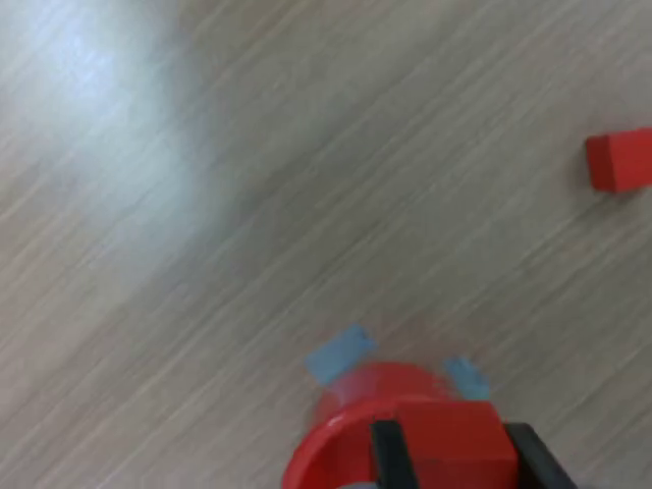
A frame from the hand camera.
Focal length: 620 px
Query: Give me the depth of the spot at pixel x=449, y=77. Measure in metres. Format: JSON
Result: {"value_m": 0.291}
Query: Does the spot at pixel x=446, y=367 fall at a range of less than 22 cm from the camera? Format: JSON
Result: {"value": false}
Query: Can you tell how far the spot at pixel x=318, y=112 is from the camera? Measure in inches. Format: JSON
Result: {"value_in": 11.6}
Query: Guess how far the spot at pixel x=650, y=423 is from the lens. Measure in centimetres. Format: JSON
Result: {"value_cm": 30.8}
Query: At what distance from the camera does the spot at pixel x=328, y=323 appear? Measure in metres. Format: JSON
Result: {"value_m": 0.305}
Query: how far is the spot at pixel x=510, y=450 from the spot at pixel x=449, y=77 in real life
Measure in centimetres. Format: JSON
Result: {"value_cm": 19.6}
